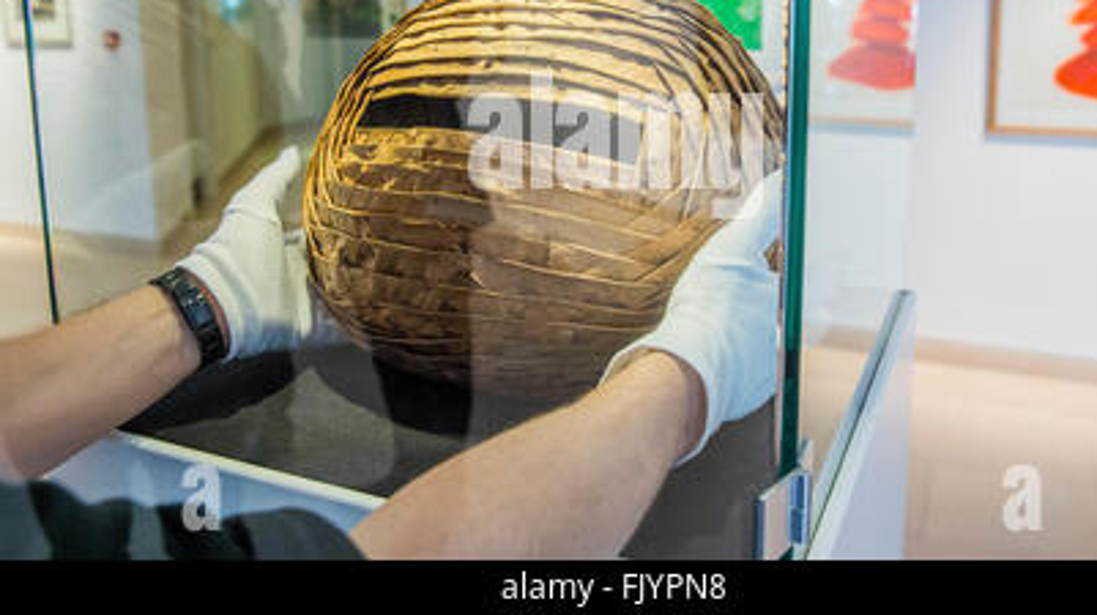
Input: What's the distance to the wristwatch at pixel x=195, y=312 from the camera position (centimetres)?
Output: 96.0 cm.
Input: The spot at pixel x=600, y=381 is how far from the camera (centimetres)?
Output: 87.0 cm.
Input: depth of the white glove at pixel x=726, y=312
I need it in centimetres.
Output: 93.3 cm.
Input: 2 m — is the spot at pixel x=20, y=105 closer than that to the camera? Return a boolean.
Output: True
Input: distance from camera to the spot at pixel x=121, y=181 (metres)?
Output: 0.941 m.
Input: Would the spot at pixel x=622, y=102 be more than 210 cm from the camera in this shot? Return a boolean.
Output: False
